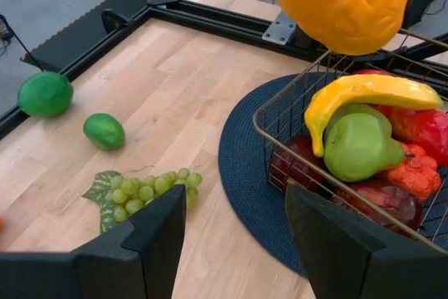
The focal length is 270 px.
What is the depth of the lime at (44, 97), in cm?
43.7
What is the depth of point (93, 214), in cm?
35.5
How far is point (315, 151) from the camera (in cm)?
31.3
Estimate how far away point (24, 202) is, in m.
0.368
